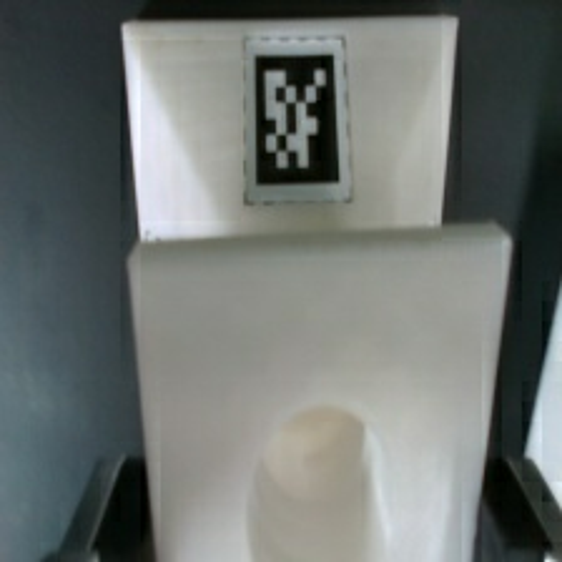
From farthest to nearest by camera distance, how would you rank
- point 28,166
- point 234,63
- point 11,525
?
point 11,525 → point 28,166 → point 234,63

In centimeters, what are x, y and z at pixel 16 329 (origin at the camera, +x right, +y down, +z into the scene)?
(-8.4, 0.9, 12.4)

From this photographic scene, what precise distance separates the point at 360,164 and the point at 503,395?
87 mm

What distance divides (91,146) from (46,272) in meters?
0.03

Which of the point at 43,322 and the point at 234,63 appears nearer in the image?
the point at 234,63

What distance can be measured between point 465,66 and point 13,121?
12.9 cm

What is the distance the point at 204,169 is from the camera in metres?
0.09

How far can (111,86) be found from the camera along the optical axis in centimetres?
11.0

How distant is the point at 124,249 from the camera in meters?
0.12

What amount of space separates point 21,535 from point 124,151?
0.296 ft

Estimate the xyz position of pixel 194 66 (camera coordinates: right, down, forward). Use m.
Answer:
(-0.020, -0.026, 0.088)

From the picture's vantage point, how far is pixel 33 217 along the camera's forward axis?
117mm

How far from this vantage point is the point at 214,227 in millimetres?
90

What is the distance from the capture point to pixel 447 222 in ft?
0.41

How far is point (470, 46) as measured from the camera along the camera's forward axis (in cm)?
11.5

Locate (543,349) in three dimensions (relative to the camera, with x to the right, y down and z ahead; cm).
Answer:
(8.9, 1.4, 13.8)

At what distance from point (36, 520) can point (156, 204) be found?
0.09 metres

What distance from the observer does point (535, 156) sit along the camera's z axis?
12.3 centimetres

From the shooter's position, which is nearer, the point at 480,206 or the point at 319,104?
the point at 319,104

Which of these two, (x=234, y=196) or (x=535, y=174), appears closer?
(x=234, y=196)

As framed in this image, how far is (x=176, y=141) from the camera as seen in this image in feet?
0.29

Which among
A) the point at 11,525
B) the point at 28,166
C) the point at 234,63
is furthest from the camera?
the point at 11,525
